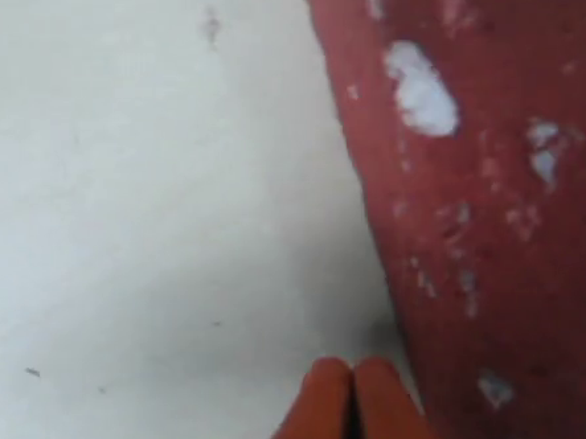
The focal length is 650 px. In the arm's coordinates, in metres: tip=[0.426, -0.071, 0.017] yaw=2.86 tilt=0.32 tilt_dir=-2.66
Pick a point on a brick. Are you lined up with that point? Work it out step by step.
Brick: at (558, 214)
Going straight down, the gripper lands at: (324, 365)
Error right in the image: about 0.024 m
Error up in the image: about 0.038 m
Image right, in the arm's axes = (cos(yaw), sin(yaw)) = (cos(2.86), sin(2.86)) = (-0.961, 0.278)
Image up, in the arm's axes = (-sin(yaw), cos(yaw)) = (-0.278, -0.961)
Move = error right * image right + error up * image up = 0.024 * (-0.961, 0.278) + 0.038 * (-0.278, -0.961) = (-0.034, -0.030) m
Target = tip + move = (0.426, -0.071) + (-0.034, -0.030) = (0.392, -0.101) m
Distance to move = sqrt((-0.034)^2 + (-0.030)^2) = 0.045 m
Lined up (within 0.02 m)? 0.045 >= 0.02, so no
